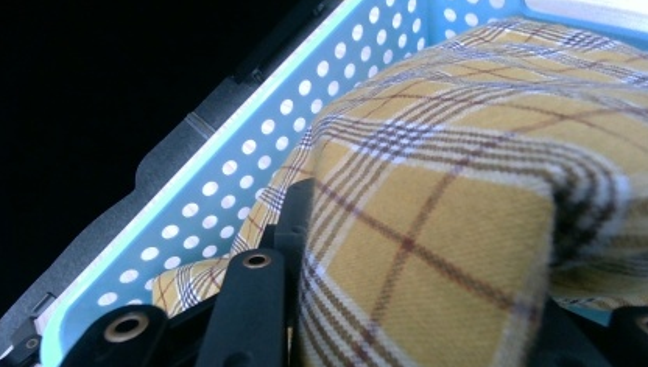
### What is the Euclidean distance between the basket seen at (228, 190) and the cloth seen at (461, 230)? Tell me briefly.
Close to 15.2 cm.

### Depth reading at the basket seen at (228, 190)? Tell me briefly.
Roughly 18.8 cm.

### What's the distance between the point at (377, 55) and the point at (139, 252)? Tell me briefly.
About 17.9 cm apart.

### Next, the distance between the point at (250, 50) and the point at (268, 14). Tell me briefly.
Just about 14.6 cm.

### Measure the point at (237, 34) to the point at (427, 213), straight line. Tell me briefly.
Estimated: 129.0 cm.

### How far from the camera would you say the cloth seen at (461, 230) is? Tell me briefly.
It's roughly 5.7 cm from the lens.

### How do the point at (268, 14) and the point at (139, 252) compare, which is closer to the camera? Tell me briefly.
The point at (139, 252), I think.

